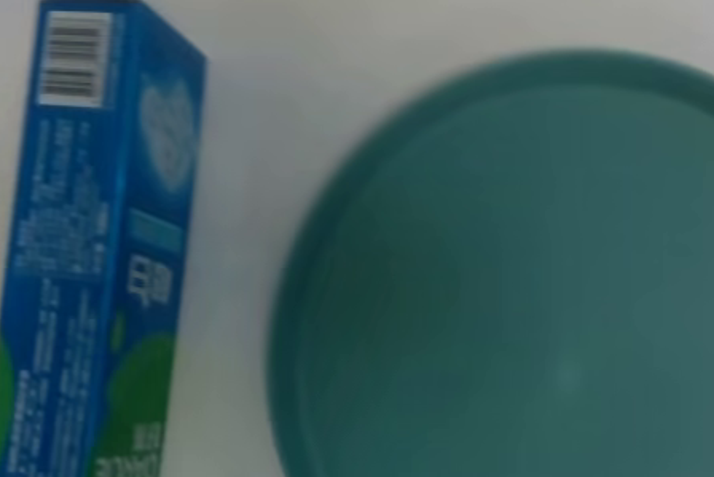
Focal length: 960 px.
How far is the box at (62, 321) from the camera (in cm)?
36.3
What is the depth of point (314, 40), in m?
0.392
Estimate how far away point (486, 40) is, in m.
0.376
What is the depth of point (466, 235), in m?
0.369
